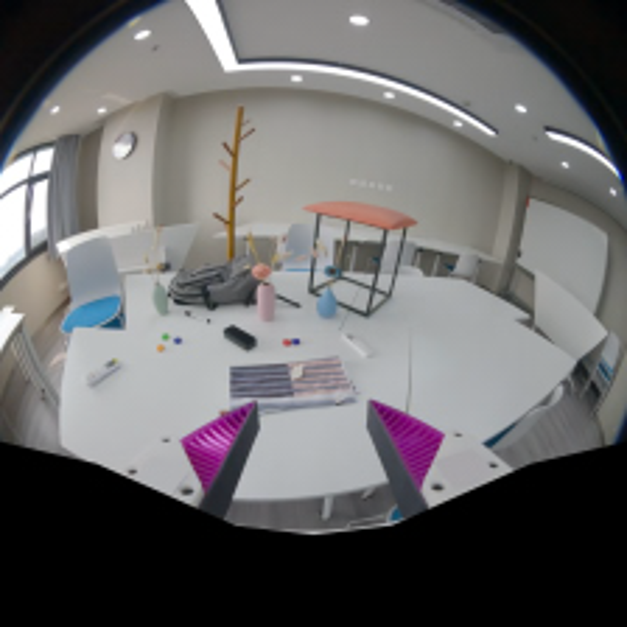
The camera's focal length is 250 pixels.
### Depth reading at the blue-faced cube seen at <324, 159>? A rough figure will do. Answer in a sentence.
This image doesn't seem to have a blue-faced cube in it.

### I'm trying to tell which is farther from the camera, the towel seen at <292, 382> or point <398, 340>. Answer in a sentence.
Point <398, 340> is more distant.

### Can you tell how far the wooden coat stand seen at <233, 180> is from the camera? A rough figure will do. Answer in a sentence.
It's 1.3 m away.

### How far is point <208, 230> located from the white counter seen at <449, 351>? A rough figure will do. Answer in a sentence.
It's about 2.9 m.

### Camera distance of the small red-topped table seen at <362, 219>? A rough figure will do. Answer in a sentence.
It's 0.9 m away.

